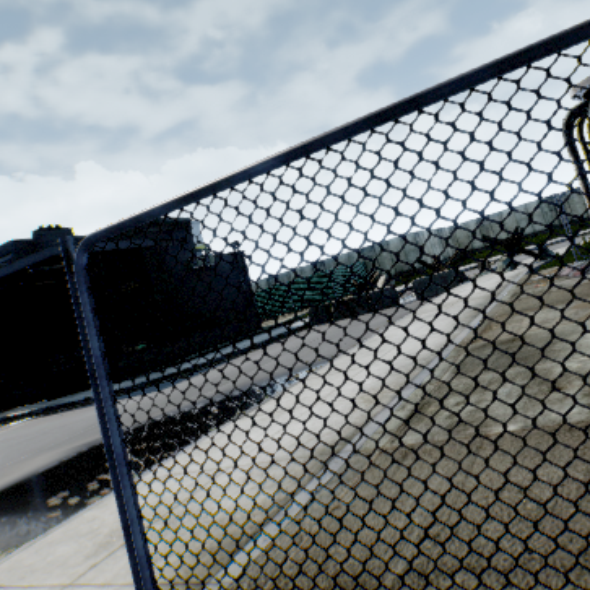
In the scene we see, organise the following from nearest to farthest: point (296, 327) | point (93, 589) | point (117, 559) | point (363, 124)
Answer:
point (363, 124) < point (93, 589) < point (117, 559) < point (296, 327)

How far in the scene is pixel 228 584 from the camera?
3.50 metres

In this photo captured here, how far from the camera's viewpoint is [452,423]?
4.93 metres

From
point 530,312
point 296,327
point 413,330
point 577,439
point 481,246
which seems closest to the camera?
point 577,439

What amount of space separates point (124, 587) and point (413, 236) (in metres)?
38.5

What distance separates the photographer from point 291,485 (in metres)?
4.77

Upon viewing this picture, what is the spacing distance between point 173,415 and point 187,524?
23.7 ft

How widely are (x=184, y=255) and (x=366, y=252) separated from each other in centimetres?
1828

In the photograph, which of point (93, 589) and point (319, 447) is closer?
point (93, 589)

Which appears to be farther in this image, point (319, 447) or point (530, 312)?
point (530, 312)

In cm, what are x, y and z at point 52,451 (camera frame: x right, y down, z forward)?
(-488, 304, 1200)

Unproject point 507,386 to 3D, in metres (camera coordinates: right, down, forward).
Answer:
(2.26, 0.92, 5.47)

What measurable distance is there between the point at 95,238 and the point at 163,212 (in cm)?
50

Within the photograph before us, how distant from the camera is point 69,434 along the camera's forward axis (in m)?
13.7

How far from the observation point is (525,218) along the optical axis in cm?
4695

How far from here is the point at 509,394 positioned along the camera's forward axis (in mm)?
5200

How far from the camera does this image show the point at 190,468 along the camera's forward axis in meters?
6.33

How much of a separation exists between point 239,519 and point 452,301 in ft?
38.8

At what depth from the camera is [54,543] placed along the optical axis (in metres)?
5.35

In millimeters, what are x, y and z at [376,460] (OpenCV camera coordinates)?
(726, 1359, 4664)

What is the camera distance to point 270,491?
4.79m

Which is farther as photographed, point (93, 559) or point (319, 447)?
point (319, 447)

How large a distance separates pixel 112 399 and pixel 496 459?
2655mm
